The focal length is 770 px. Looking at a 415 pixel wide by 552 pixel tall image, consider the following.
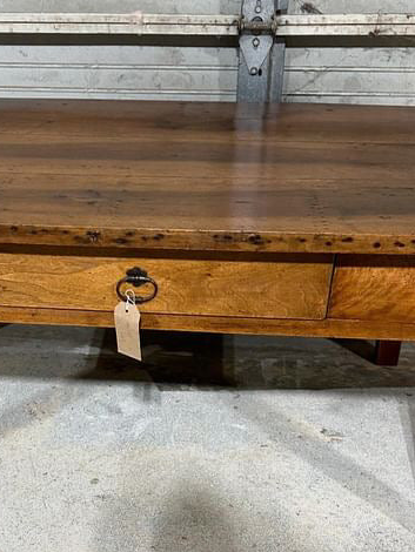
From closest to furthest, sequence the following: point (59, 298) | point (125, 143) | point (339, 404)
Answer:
point (59, 298) < point (125, 143) < point (339, 404)

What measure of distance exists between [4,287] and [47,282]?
0.09 metres

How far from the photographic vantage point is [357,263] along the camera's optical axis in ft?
4.72

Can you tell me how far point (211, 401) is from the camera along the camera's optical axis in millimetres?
2171

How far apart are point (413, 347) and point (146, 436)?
993 mm

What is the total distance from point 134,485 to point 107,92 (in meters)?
1.31

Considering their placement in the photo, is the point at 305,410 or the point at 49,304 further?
the point at 305,410

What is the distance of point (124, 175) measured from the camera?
1618 millimetres

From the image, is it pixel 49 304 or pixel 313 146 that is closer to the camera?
pixel 49 304

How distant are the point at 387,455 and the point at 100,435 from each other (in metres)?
0.75

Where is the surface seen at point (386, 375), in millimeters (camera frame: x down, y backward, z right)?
(303, -2343, 537)

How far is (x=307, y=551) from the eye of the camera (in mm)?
1628

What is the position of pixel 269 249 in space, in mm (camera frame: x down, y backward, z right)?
(-42, -1348, 105)

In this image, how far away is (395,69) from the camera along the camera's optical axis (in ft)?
8.12

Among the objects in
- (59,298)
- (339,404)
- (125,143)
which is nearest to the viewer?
(59,298)

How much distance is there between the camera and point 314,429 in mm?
2061

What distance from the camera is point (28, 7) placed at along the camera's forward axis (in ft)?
8.05

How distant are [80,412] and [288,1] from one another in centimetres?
135

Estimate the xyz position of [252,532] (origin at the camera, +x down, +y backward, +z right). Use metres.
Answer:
(0.58, -1.68, 0.10)

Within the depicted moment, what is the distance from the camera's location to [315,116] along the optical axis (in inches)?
81.8

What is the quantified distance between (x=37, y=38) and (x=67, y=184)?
3.62ft

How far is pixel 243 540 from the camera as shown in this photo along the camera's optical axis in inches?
65.0

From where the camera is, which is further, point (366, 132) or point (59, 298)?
point (366, 132)
